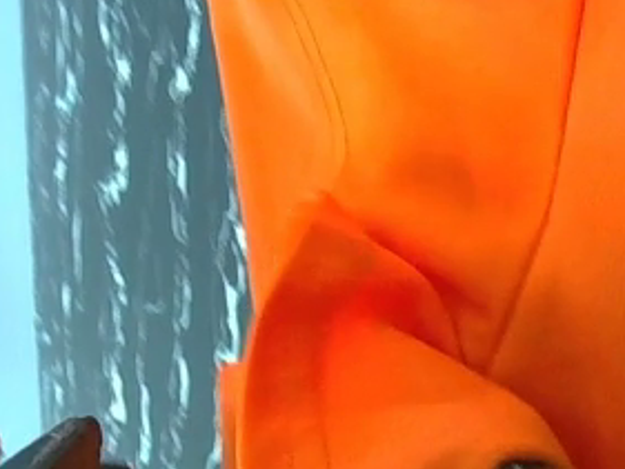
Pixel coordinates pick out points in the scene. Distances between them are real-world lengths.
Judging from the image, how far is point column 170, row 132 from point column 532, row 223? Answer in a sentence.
I get 0.261 meters.
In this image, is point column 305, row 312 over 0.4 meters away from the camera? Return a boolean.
false
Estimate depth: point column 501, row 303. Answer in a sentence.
That's 0.162 meters.
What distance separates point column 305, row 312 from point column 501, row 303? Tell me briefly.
~0.036 meters
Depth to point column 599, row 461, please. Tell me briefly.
About 0.142 meters.
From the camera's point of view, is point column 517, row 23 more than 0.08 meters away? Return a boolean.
true
